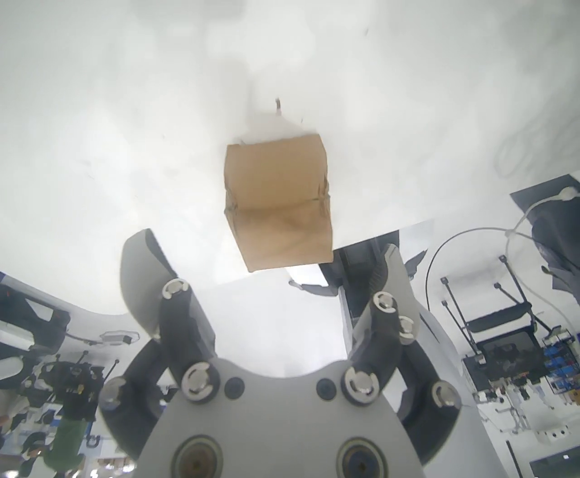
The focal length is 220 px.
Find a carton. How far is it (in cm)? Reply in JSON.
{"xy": [278, 204], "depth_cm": 14.6}
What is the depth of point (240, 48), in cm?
14.5
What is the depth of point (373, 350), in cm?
7.1
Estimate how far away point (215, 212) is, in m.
0.248
